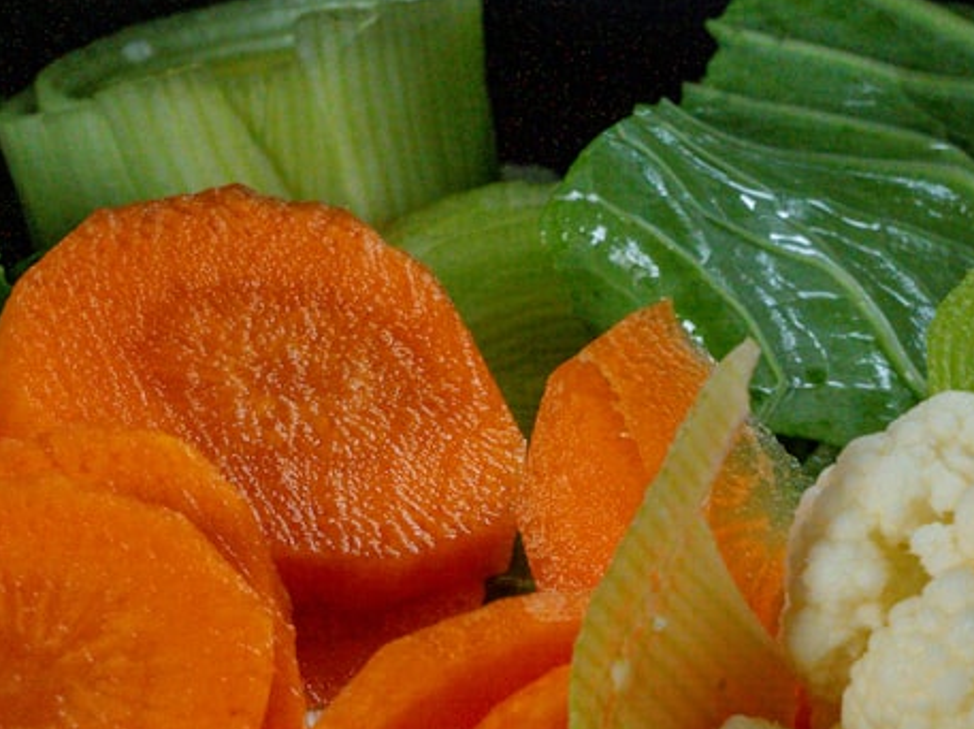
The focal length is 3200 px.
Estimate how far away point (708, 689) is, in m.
0.223
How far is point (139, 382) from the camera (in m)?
0.267
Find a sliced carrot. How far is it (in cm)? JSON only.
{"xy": [278, 382], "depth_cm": 27.3}
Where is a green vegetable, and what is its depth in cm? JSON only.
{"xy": [859, 184], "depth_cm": 30.7}
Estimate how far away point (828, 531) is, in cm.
22.8
